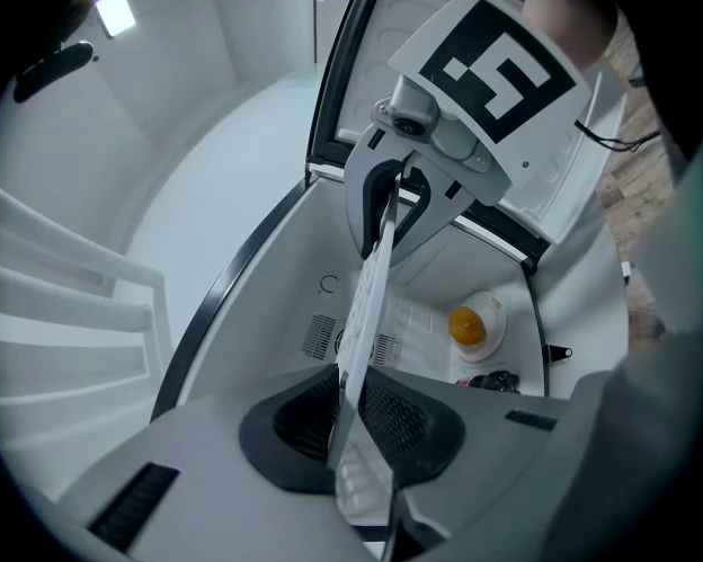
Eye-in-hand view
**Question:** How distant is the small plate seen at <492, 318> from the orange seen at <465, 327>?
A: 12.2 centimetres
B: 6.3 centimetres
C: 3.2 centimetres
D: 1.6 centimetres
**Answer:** B

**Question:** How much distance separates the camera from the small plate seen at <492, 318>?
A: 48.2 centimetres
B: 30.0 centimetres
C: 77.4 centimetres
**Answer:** B

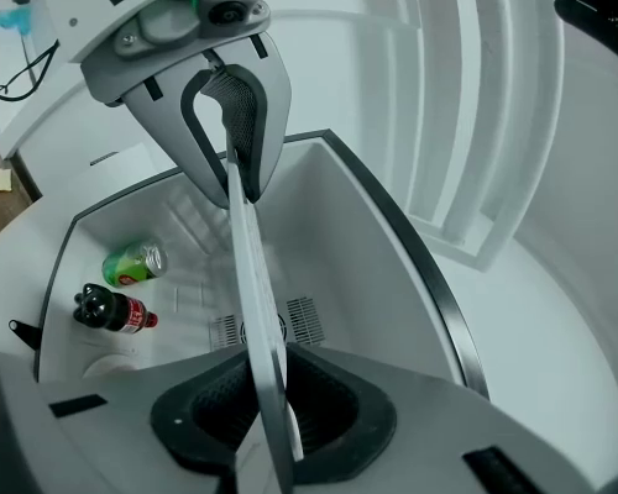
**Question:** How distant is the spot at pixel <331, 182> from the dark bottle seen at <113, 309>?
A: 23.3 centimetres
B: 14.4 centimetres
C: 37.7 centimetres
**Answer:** C

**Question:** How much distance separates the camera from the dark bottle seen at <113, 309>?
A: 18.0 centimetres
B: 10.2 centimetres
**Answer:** A

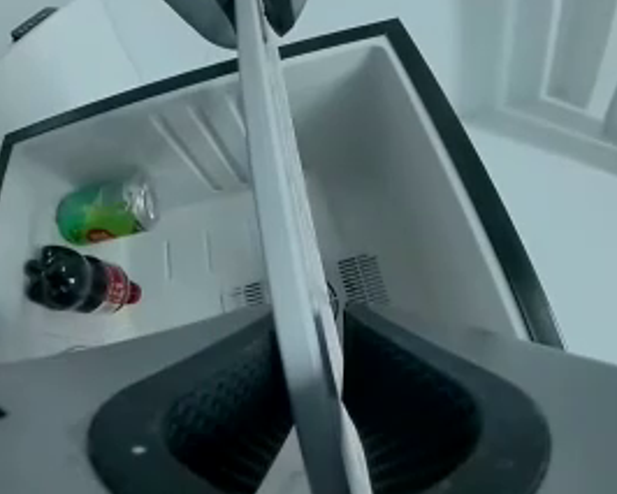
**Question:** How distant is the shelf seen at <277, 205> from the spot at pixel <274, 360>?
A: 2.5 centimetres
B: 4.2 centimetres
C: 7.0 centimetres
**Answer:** B

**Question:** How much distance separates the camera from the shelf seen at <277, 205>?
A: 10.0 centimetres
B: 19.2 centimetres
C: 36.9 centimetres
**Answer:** A

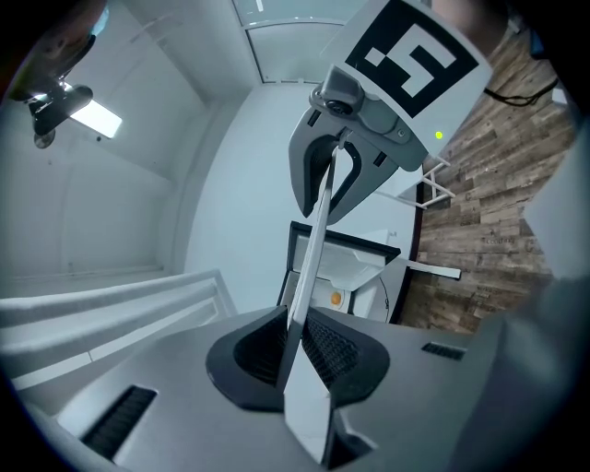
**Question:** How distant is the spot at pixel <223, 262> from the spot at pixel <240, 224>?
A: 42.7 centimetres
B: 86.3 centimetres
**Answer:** A

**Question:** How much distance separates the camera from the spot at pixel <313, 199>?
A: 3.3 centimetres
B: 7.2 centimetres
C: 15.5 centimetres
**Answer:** C

